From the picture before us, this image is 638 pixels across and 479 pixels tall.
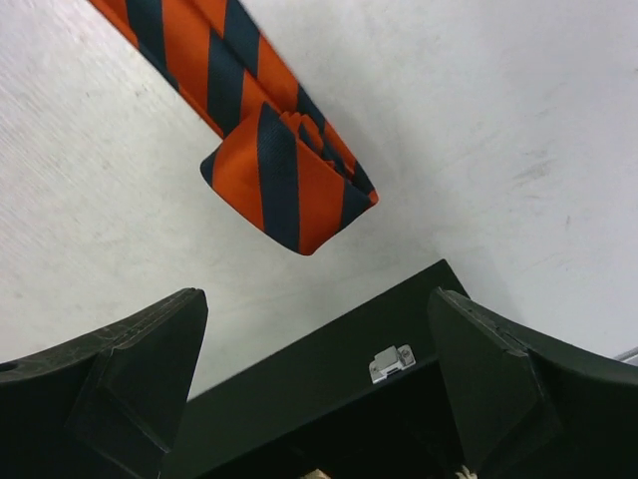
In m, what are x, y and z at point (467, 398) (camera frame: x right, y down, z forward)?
(0.041, 0.044, 0.107)

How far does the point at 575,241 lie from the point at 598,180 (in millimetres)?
51

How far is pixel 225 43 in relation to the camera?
0.21 metres

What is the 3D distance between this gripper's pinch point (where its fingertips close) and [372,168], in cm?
13.1

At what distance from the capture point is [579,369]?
0.221 feet

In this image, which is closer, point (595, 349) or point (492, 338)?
point (492, 338)

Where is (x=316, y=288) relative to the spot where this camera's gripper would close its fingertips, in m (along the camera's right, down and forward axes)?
(0.003, 0.020, 0.155)

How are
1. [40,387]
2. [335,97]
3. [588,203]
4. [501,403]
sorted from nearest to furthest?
[40,387], [501,403], [335,97], [588,203]

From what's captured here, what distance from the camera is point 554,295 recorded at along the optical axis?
1.063 feet

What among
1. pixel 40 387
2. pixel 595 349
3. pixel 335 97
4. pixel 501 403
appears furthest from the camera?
pixel 595 349

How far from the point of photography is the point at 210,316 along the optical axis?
31.1 cm

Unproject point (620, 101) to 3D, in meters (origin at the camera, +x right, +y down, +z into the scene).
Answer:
(0.191, -0.086, 0.244)

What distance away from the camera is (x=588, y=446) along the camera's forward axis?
6.0cm

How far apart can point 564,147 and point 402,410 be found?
221 mm

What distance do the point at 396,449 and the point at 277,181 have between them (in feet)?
0.84

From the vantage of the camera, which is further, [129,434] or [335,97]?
[335,97]

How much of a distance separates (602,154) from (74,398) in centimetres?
31.6

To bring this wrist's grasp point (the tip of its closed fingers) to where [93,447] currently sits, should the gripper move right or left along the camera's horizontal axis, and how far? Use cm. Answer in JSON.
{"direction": "left", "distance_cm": 4.0}

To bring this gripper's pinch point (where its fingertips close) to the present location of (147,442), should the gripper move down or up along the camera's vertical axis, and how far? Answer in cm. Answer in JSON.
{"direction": "down", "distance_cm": 3.2}

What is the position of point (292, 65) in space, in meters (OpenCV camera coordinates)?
(-0.014, -0.098, 0.222)

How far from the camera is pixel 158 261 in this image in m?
0.28

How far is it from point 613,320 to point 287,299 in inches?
11.37

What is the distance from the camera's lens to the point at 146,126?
23.3cm

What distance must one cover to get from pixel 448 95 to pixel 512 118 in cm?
4.6

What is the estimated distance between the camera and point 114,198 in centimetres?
25.5

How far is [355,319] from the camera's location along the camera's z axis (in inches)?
12.02

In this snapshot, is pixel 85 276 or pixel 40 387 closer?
pixel 40 387
